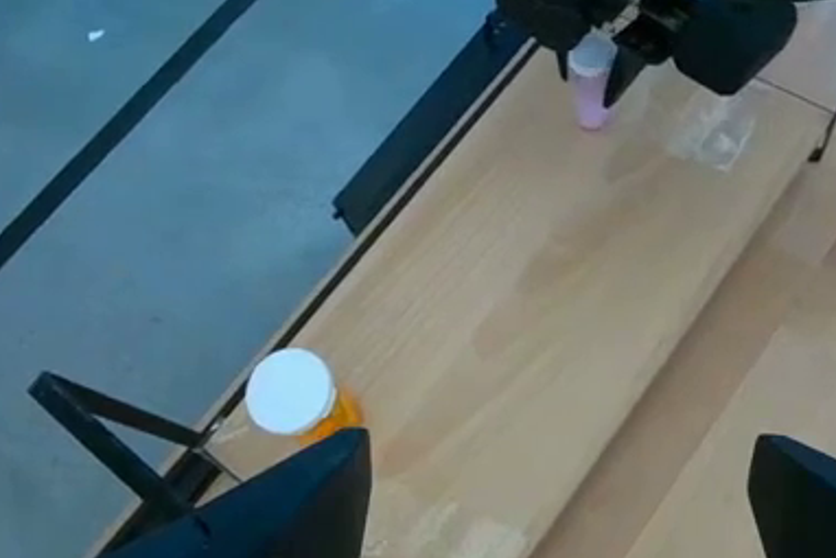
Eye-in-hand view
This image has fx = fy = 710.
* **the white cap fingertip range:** 282 millimetres
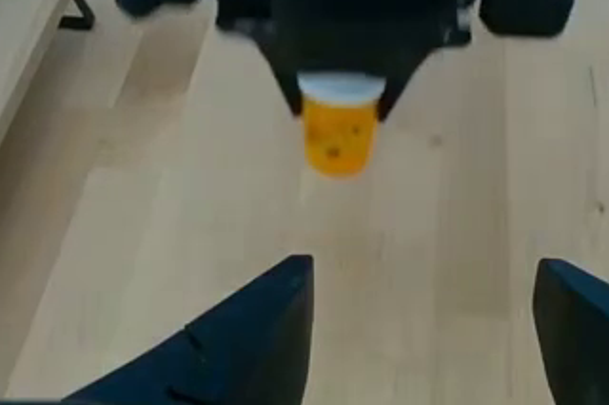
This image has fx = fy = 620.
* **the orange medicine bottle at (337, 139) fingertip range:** 213 millimetres
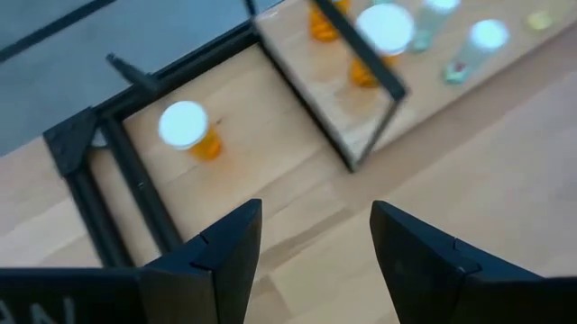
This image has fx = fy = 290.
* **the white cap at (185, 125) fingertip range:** 199 millimetres
